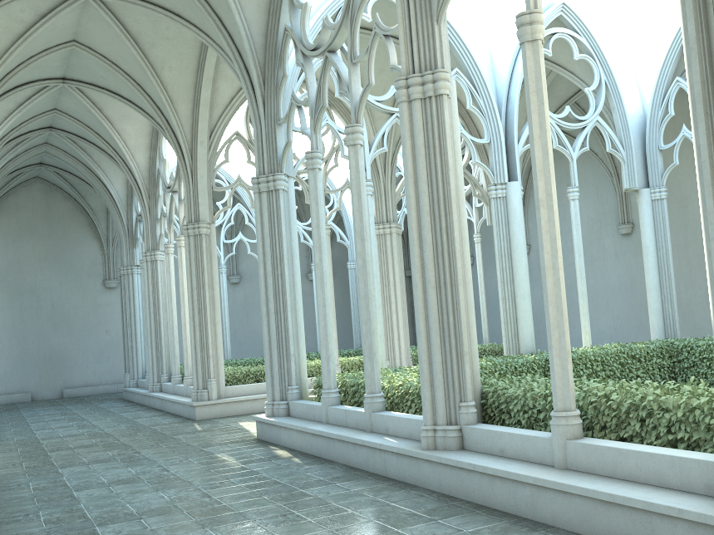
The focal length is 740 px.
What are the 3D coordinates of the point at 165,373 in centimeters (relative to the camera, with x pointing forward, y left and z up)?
(1936, 500, -277)

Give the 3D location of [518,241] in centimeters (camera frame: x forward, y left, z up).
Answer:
(1336, -294, 48)

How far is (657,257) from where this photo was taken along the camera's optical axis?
15.2 m

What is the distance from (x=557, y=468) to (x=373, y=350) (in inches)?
133

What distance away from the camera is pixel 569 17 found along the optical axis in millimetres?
14770

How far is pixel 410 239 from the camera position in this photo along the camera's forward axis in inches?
289

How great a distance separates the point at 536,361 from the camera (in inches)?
482

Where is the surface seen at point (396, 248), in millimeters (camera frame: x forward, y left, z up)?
(17562, -954, 444)

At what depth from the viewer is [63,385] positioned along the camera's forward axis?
1022 inches

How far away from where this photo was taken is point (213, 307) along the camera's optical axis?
1559 centimetres

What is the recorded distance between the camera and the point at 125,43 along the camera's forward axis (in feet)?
47.1

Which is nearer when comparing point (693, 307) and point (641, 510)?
point (641, 510)

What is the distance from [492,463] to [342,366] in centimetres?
1144

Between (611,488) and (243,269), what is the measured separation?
2515cm

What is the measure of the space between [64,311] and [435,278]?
22.1 meters

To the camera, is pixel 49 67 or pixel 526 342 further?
pixel 49 67

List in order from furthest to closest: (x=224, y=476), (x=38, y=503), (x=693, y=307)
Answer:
(x=693, y=307) > (x=224, y=476) > (x=38, y=503)

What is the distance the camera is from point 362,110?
9.02 metres

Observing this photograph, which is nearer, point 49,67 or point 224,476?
point 224,476

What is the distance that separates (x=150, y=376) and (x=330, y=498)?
535 inches

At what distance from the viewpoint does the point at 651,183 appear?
15.3 meters

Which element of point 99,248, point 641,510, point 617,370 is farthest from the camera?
point 99,248

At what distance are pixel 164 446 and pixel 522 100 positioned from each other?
40.1ft
